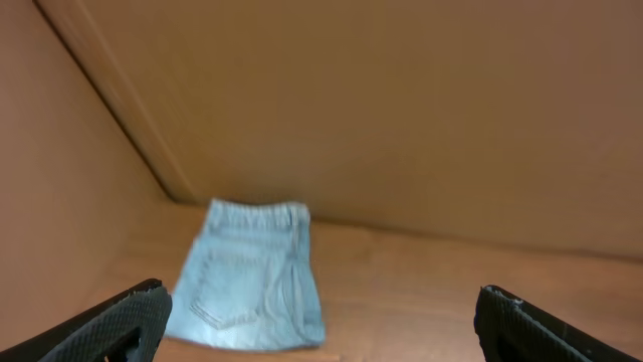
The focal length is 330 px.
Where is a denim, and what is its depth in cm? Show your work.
Location: (246, 308)
Endpoints: (182, 273), (312, 278)
Apparent size = sqrt((312 - 182)^2 + (278 - 273)^2) = 130 px
Real size ≈ 23.2 cm
Depth = focal length * real size / apparent size = 330 * 23.2 / 130 = 58.9 cm
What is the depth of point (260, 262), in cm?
58.3
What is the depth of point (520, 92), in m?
0.39
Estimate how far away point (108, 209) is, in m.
0.63
